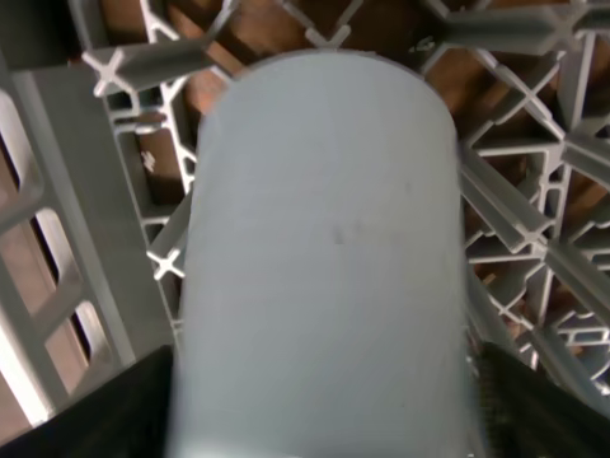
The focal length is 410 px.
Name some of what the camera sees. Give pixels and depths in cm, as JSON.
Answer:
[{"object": "blue cup", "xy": [323, 229], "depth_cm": 7.5}]

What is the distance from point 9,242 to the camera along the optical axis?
0.737ft

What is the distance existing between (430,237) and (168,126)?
13.9cm

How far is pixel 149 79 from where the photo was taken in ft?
0.36

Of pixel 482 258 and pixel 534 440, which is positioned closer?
pixel 534 440

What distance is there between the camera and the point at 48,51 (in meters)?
0.15

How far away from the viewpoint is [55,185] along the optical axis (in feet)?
0.48

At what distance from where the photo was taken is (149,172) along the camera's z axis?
205 millimetres

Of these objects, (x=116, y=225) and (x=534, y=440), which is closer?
(x=534, y=440)

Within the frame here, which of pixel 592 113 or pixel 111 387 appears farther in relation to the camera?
pixel 592 113

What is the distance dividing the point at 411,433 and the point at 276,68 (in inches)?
3.13

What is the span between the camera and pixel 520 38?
108 millimetres

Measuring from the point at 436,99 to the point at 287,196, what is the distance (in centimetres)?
4.7

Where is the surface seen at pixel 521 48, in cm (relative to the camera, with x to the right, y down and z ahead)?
(5.8, -4.8, 10.7)

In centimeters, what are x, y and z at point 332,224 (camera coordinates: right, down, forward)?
(0.5, -0.1, 7.5)

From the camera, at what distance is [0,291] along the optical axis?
12.5 cm

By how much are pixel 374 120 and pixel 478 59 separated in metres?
0.11

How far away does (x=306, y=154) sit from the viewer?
0.08 meters
